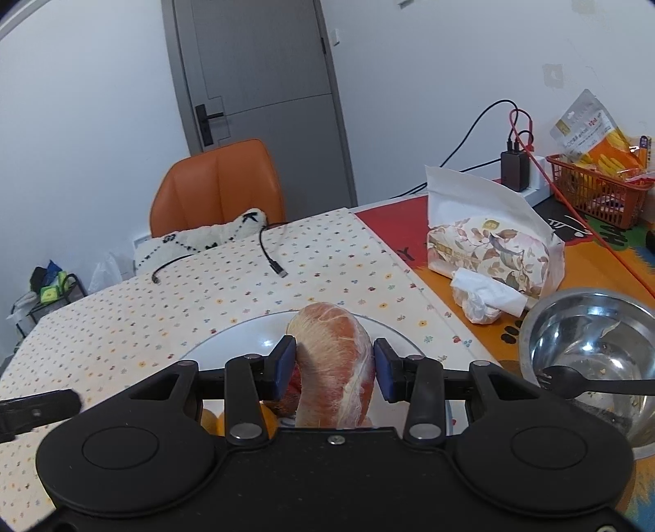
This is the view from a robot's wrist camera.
**Question:** From this vantage point, how far off is pixel (277, 139)? Tell me briefly.
**Answer:** Pixel (277, 139) sits about 155 centimeters away.

**Question:** Tell me how far into the scene pixel (292, 340) sits, measured from the camera. Tell me briefly.
**Answer:** Its depth is about 12 centimeters.

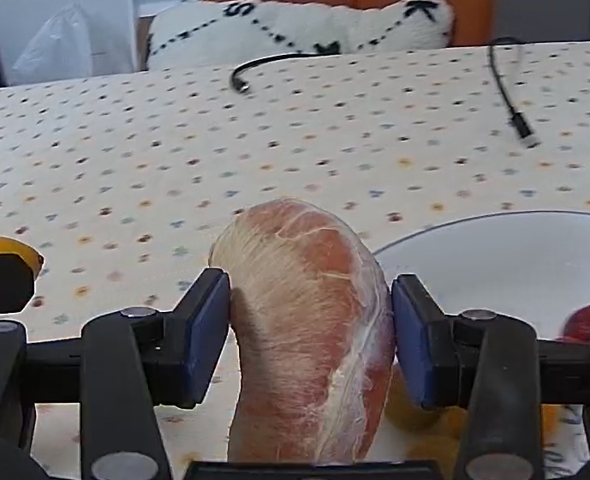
**Question:** From this vantage point, how far off is pixel (56, 6)? Tell me briefly.
**Answer:** Pixel (56, 6) sits about 172 centimeters away.

**Question:** Tell me how far into the scene pixel (65, 384) sits, measured from the camera. Tell me briefly.
**Answer:** Its depth is about 9 centimeters.

